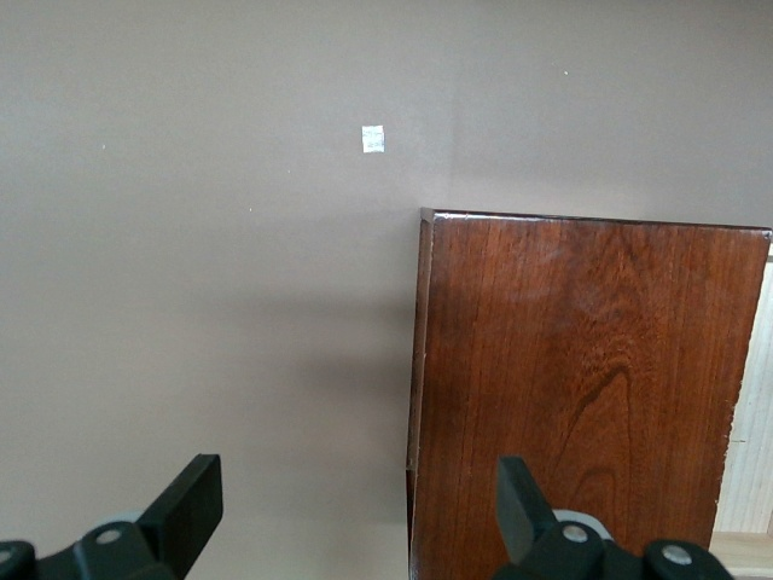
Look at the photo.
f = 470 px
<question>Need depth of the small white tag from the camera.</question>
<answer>21.2 in.</answer>
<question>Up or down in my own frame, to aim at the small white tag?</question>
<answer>Up.</answer>
